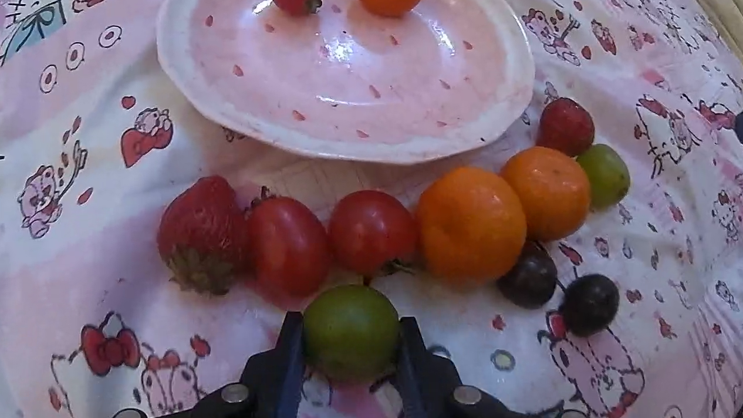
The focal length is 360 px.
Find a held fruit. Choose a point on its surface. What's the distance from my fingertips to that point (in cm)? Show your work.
Where the fingertips would meet: at (348, 328), depth ≈ 13.1 cm
Held fruit: at (350, 332), depth ≈ 10.4 cm
Forward = object depth - fingertip depth = 10.4 - 13.1 = -2.7 cm
Right of the fingertips ≈ 0.1 cm
Down from the fingertips ≈ -0.6 cm
Total distance = sqrt(forward^2 + right^2 + down^2) = sqrt((-2.7)^2 + 0.1^2 + (-0.6)^2) = 2.8 cm
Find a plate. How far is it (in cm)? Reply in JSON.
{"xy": [500, 51], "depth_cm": 17.1}
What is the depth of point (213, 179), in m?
0.12
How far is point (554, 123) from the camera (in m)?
0.15
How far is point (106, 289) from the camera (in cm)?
10.6
